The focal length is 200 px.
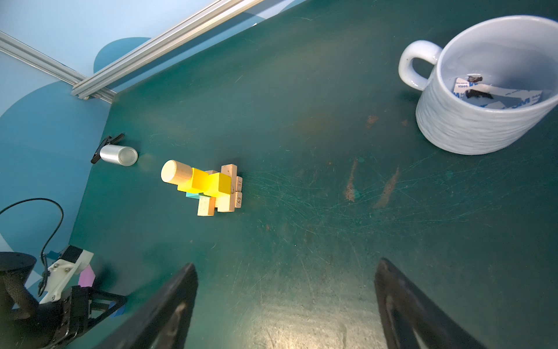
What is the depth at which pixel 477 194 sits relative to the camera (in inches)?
8.45

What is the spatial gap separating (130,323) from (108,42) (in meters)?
0.744

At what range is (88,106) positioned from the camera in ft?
2.201

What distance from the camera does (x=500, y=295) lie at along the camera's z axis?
0.188 meters

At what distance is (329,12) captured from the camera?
1.258 ft

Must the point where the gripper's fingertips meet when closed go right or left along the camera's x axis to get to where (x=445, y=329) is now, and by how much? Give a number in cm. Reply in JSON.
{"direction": "right", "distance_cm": 5.1}

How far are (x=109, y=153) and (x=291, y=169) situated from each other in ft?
1.654

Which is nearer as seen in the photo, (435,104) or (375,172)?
(435,104)

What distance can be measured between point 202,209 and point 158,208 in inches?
6.57

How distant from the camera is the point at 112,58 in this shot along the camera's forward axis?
1.949 feet

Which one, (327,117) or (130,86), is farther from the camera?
(130,86)

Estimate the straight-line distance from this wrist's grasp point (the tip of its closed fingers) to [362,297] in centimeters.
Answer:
20.0

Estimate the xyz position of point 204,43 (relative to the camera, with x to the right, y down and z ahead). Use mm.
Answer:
(-208, -294, 533)

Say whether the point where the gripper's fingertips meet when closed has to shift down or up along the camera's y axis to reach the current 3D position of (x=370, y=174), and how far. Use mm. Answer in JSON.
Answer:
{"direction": "up", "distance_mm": 32}

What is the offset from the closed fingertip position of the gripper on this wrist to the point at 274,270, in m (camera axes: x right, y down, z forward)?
(-0.008, 0.102, 0.194)

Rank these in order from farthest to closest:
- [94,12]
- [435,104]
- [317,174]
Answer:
[94,12]
[317,174]
[435,104]

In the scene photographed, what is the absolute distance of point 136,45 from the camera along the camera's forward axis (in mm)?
553

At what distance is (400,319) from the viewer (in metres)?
0.081

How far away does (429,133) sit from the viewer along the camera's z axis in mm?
237

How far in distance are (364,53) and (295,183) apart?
230 millimetres

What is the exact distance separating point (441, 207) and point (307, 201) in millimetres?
161

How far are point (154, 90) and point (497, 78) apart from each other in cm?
75.0

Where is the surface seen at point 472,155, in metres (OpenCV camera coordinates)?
(0.220, -0.004, 0.226)

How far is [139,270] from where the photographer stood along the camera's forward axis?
1.346 feet

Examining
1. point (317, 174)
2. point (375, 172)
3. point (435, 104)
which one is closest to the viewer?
point (435, 104)

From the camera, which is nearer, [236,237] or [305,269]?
[305,269]

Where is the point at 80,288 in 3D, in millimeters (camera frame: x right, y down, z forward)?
(-337, 203, 331)
